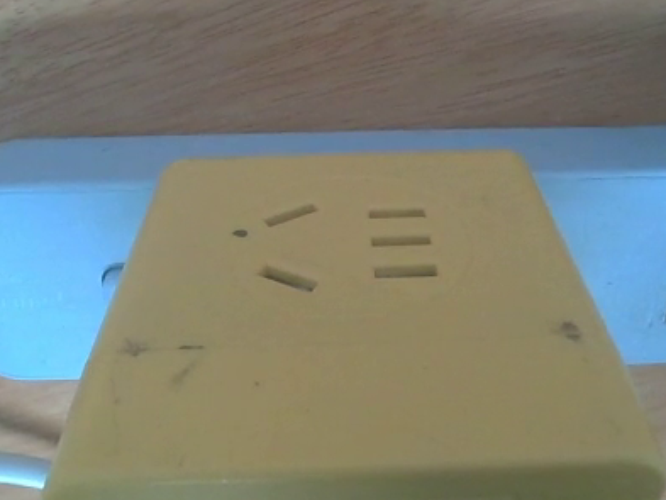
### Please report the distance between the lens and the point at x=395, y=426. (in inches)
2.4

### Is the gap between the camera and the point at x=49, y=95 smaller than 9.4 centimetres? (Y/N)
N

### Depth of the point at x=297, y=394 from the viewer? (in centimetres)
6.3

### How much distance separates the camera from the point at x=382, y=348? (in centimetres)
6.7

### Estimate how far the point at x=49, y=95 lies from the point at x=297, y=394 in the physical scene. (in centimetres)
9.9

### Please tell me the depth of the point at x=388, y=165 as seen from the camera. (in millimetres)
97

